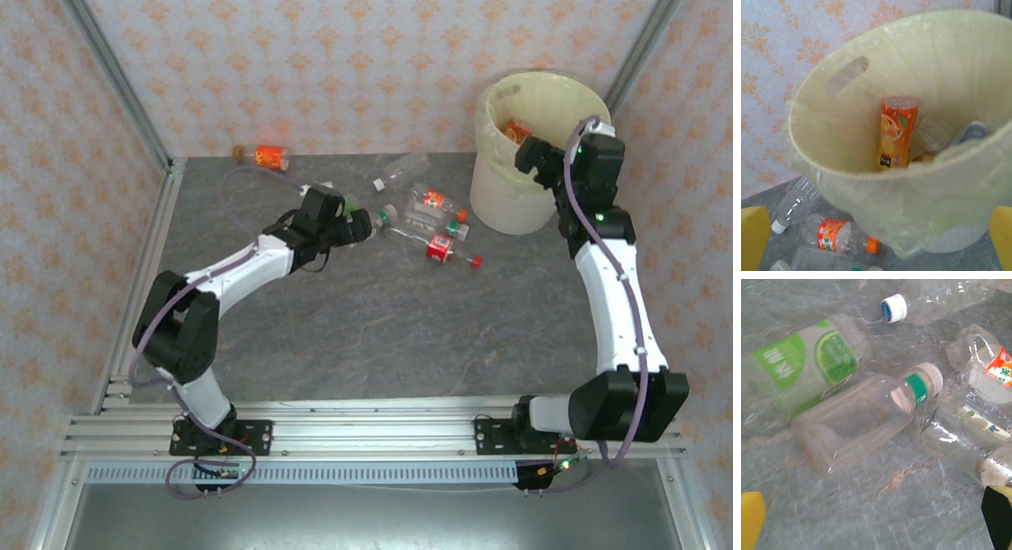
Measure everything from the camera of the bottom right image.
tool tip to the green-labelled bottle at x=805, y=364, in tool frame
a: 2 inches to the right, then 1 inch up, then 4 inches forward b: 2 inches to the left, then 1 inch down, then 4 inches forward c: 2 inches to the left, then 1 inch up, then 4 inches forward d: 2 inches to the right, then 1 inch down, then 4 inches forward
c: 2 inches to the left, then 1 inch up, then 4 inches forward
